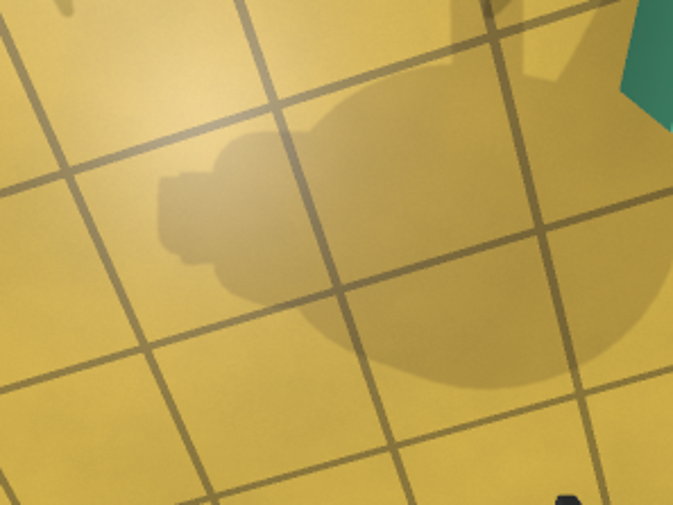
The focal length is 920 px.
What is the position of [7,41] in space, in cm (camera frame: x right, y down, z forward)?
(-7.3, -4.6, 19.5)

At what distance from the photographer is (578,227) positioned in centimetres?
23.1

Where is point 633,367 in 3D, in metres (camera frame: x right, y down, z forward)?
(0.077, 0.029, 0.253)

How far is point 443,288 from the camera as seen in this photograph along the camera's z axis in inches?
9.29

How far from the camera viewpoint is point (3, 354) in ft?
0.764

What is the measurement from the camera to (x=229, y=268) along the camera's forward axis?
0.227 metres

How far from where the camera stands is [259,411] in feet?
0.815

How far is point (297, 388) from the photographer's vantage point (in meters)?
0.246

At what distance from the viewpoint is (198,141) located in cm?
21.1

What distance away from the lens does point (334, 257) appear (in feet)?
0.750

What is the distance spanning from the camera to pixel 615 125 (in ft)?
0.720
